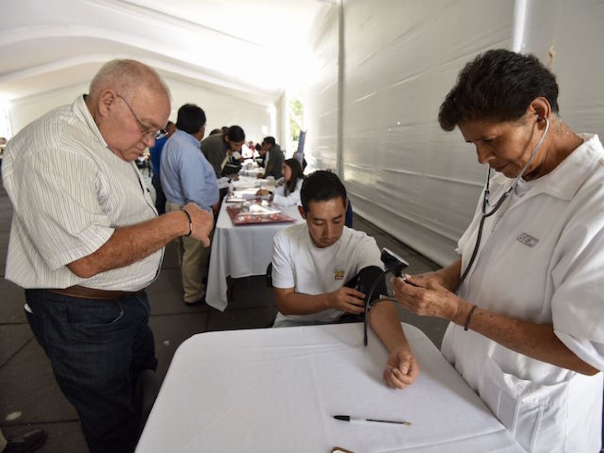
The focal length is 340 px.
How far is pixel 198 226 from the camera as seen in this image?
122 cm

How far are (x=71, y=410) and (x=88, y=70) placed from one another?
57.8ft

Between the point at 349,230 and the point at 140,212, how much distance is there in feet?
2.91

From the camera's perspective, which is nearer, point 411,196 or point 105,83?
point 105,83

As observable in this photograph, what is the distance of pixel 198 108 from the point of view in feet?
9.63

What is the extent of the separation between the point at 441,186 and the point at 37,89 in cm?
1969

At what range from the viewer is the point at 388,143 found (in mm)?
4270

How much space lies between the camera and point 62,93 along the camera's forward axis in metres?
17.2

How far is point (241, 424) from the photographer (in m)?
0.73

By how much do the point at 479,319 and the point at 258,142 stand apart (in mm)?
18785

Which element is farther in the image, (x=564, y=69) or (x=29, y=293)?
(x=564, y=69)

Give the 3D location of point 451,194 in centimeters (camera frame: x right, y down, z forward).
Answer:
(138, -29, 309)

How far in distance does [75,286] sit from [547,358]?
1306mm

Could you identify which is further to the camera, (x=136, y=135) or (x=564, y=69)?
(x=564, y=69)

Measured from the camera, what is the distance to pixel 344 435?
704 millimetres

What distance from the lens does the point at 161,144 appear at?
13.0 ft

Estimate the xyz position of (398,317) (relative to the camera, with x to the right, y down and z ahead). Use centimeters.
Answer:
(32, 30, 111)

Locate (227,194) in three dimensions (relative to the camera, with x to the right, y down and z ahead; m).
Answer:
(-0.91, -0.39, 4.19)

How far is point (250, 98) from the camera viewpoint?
17649 millimetres

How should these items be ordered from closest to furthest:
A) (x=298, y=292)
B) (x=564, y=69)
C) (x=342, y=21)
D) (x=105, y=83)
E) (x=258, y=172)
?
(x=105, y=83), (x=298, y=292), (x=564, y=69), (x=342, y=21), (x=258, y=172)

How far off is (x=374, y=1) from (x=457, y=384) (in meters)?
4.87

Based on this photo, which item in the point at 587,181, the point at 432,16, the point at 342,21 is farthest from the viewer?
the point at 342,21

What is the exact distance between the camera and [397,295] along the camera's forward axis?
90 cm
